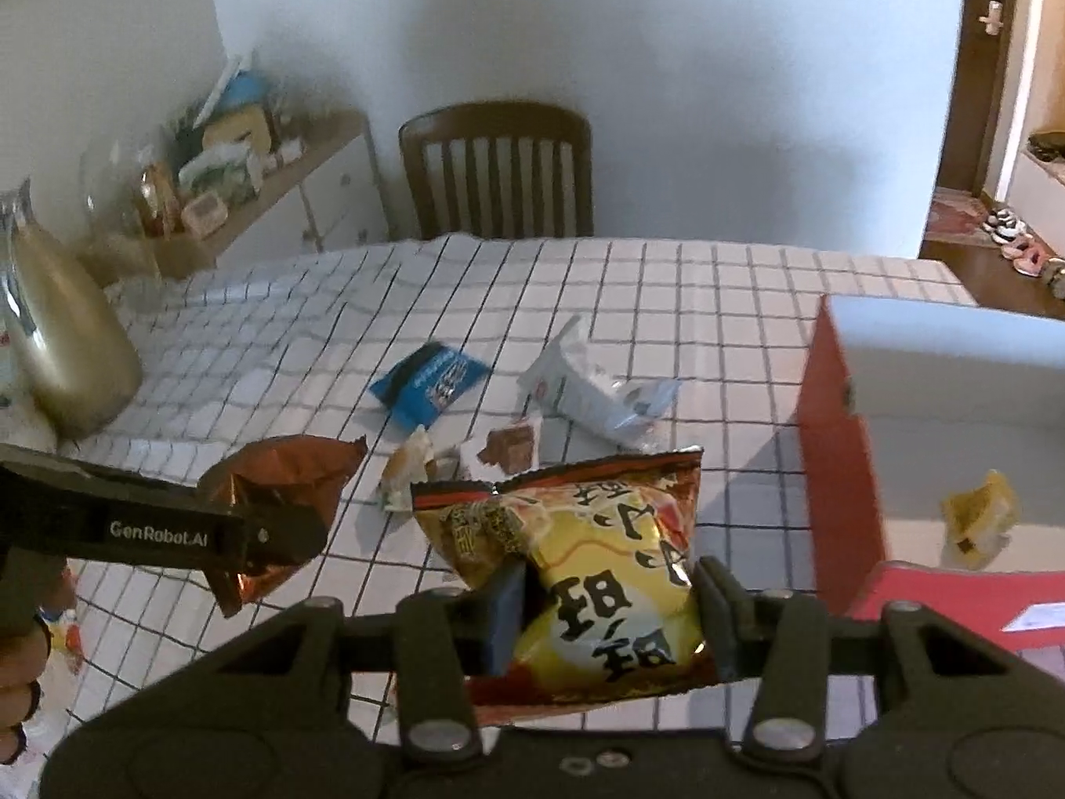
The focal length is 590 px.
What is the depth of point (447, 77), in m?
1.063
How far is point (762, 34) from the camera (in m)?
0.958
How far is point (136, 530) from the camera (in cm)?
12.1
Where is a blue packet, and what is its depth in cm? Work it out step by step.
Position in the image: (420, 387)
Opposite edges: (393, 412), (460, 351)
Size in the image = sqrt((460 - 393)^2 + (412 - 351)^2) = 91 px
Physical size ≈ 7.6 cm
Distance from the camera = focal length * physical size / size in the image = 590 * 7.6 / 91 = 49.3 cm
